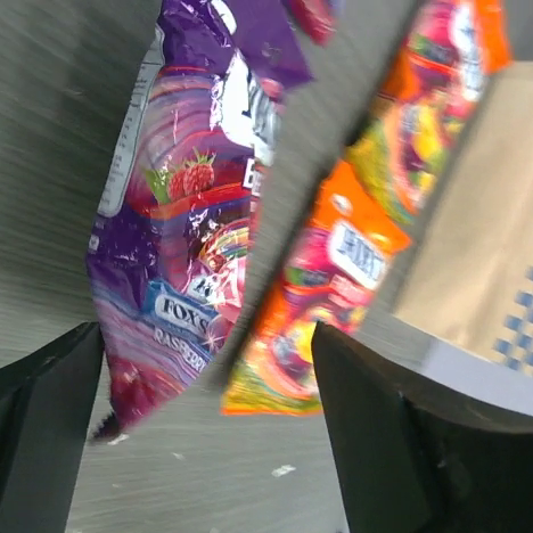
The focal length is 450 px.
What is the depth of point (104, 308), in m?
0.141
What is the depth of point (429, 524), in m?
0.073
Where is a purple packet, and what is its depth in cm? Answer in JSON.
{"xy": [169, 242], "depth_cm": 13.2}
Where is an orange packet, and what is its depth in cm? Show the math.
Location: (344, 251)
Endpoints: (267, 412), (372, 200)
Size in the image = √((372 − 267)² + (412 − 200)²) = 237 px
Physical size ≈ 17.9 cm
Depth = focal length × physical size / size in the image = 450 × 17.9 / 237 = 34.0 cm
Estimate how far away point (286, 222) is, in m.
0.294
